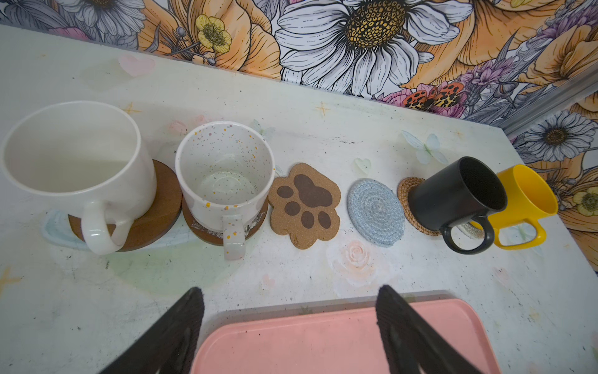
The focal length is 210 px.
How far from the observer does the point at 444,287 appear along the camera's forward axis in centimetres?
32.3

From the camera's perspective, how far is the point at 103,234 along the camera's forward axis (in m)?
0.15

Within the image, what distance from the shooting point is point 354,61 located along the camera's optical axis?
1.437 feet

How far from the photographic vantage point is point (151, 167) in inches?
8.00

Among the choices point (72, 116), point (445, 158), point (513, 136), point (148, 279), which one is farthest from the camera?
point (513, 136)

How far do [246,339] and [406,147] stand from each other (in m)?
0.43

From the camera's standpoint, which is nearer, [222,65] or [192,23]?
[192,23]

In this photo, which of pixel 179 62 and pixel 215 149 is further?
pixel 179 62

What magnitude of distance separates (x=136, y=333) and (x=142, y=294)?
3.3 cm

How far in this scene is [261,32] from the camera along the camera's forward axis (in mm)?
379

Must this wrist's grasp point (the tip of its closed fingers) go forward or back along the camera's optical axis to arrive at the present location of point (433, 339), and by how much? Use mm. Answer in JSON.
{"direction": "back", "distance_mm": 30}

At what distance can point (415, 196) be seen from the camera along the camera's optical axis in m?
0.36

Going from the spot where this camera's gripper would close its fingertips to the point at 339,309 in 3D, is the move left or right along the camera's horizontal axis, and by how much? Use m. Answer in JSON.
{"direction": "right", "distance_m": 0.062}

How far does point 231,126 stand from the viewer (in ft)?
0.71

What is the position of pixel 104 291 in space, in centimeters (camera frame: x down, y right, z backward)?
(10.5, -18.9, -21.2)

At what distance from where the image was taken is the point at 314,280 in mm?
274

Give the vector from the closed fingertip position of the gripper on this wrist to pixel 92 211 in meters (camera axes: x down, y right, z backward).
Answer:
(-0.030, -0.142, -0.056)

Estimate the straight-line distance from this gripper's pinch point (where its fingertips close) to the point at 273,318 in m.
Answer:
0.18

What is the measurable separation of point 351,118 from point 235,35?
26.7 cm

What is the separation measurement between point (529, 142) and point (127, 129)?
0.93 meters

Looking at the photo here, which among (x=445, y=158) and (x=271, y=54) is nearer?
(x=271, y=54)

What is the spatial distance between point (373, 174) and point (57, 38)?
560mm

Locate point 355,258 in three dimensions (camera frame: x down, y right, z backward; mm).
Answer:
(105, 92, -304)

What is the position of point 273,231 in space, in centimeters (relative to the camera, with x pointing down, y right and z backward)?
(6.5, -2.5, -28.7)

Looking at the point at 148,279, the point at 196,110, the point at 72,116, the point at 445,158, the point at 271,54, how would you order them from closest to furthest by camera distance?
the point at 72,116 → the point at 148,279 → the point at 196,110 → the point at 271,54 → the point at 445,158

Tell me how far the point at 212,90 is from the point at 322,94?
0.730ft

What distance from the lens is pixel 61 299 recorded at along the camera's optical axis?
7.90 inches
